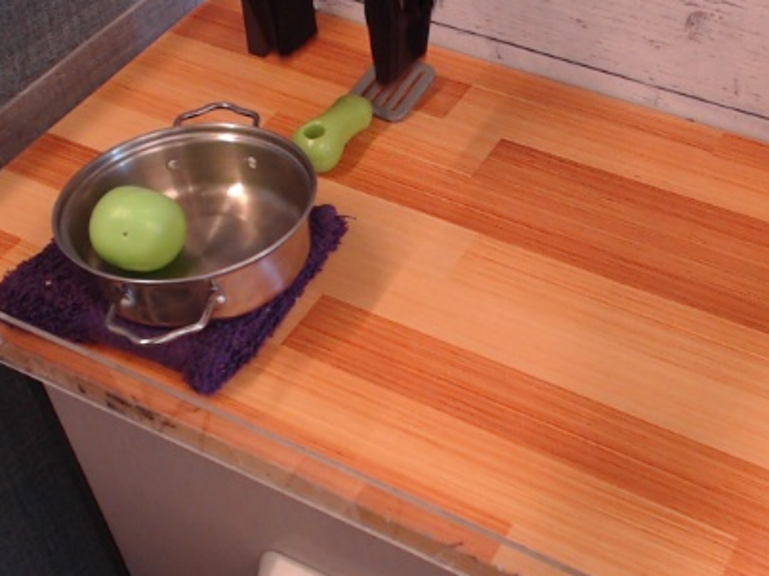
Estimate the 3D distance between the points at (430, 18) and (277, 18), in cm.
6.8
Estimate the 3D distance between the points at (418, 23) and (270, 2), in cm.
6.3
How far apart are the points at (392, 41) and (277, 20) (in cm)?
6.3
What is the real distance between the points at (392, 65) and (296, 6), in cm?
6.2
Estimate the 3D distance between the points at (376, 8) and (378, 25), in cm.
0.8
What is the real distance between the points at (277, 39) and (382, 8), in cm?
6.8
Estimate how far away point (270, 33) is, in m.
0.494
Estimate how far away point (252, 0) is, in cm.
48.5
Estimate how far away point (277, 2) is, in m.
0.488
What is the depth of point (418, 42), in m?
0.485
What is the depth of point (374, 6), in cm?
45.1
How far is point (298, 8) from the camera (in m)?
0.503
